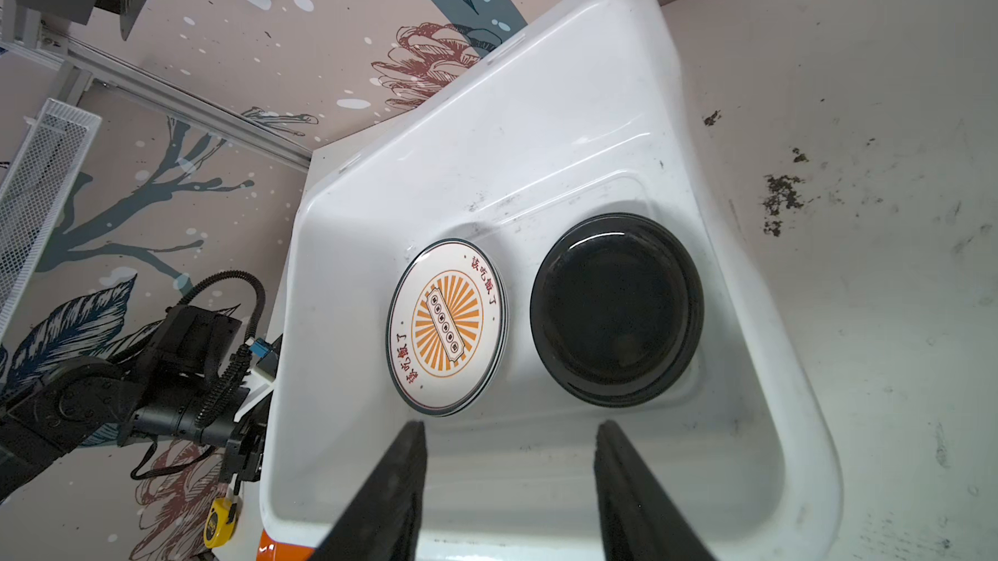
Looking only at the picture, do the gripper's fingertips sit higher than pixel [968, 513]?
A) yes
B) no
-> A) yes
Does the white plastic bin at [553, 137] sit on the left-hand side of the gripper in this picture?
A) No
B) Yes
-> A) No
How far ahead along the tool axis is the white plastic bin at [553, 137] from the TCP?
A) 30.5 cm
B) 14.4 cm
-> A) 30.5 cm
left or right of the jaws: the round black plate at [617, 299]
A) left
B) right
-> B) right
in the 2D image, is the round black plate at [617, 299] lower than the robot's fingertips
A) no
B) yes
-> A) no
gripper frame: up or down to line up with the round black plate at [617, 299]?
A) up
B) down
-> B) down
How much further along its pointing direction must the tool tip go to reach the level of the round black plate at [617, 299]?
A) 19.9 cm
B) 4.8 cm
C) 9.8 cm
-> A) 19.9 cm
